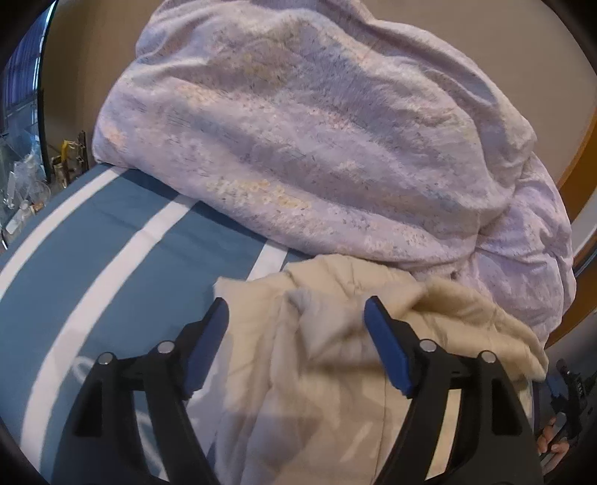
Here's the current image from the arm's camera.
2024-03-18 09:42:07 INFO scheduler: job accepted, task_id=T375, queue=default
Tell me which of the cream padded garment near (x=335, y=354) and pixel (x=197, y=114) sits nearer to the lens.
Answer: the cream padded garment near (x=335, y=354)
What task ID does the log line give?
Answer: The task ID in the log line is T375.
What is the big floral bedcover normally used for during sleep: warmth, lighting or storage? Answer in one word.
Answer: Warmth
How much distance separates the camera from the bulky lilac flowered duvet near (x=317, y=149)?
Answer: approx. 8.7 inches
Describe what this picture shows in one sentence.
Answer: A gripper with two dark jaws is held over a cream padded fabric item on a blue and white striped sheet, with a bulky pale lilac floral cover heaped behind it.
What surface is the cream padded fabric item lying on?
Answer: A blue and white striped sheet
